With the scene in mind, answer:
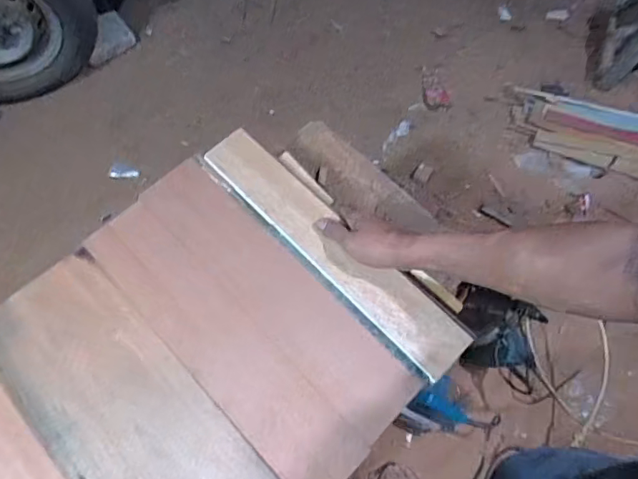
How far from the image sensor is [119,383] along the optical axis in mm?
592

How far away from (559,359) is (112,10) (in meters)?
1.93

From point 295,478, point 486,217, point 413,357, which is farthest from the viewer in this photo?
point 486,217

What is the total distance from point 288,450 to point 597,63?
7.107 ft

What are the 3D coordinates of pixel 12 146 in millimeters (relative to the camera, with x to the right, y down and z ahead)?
(-1102, -333, 1797)

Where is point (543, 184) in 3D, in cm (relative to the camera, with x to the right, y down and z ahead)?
(83.0, -20.5, 183.8)

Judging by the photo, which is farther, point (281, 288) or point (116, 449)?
point (281, 288)

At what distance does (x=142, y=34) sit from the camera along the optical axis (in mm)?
1936

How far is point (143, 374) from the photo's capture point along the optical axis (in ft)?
1.96

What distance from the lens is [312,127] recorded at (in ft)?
2.89

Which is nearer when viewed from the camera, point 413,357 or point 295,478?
point 295,478

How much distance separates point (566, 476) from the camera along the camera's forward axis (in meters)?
0.60

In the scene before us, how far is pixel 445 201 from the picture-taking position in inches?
69.05

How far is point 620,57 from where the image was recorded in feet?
6.76

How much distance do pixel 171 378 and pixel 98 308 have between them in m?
0.13

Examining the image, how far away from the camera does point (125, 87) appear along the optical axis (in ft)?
6.40

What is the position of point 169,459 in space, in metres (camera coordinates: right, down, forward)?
(-0.165, 0.244, 0.558)

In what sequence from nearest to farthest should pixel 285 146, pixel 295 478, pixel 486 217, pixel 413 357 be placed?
pixel 295 478
pixel 413 357
pixel 285 146
pixel 486 217

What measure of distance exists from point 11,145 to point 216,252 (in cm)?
152.9

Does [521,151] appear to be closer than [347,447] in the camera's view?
No

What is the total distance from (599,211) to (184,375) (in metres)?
1.73

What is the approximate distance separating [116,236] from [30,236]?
139.2 centimetres

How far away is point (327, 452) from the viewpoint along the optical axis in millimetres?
568
